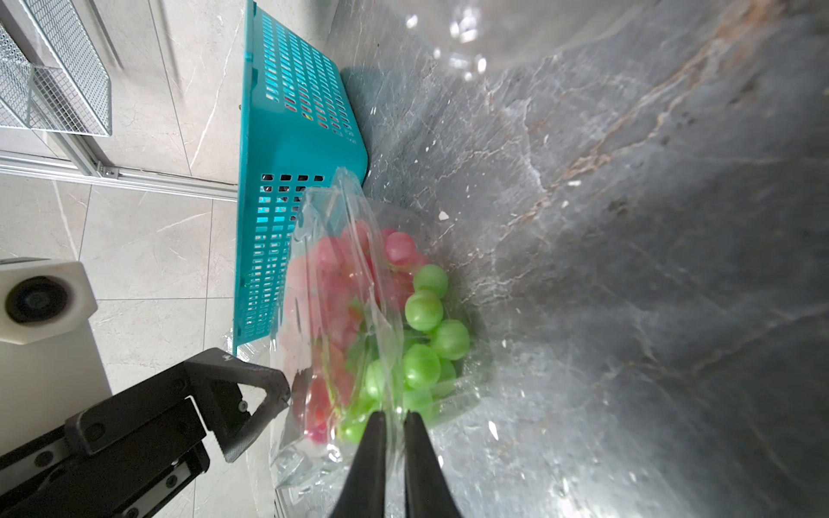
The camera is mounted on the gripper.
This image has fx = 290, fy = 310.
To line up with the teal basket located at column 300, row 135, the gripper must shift left.
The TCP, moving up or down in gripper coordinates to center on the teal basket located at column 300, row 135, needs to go 6.8 cm up.
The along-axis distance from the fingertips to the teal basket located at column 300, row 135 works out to 16.9 cm.
